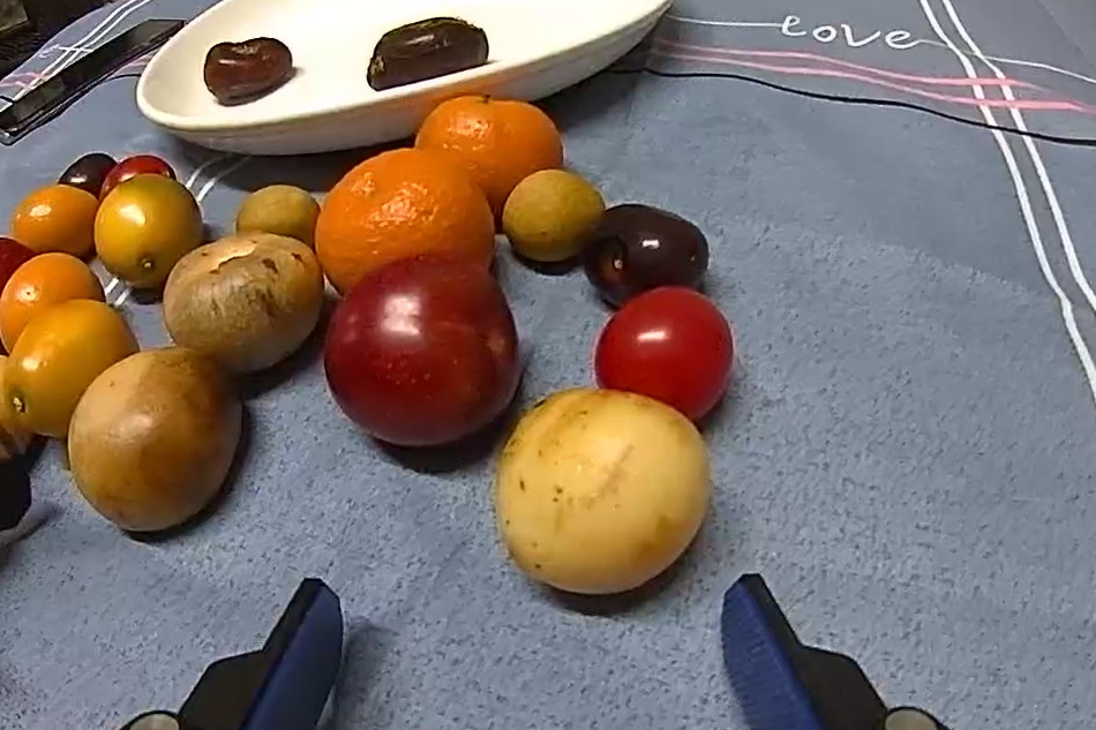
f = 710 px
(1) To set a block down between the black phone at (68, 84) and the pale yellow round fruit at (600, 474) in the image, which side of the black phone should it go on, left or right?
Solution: Right
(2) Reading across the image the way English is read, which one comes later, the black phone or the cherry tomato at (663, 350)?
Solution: The cherry tomato
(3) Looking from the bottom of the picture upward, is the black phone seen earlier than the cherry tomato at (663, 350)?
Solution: No
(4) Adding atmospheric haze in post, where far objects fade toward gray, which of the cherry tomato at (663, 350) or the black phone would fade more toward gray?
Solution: The black phone
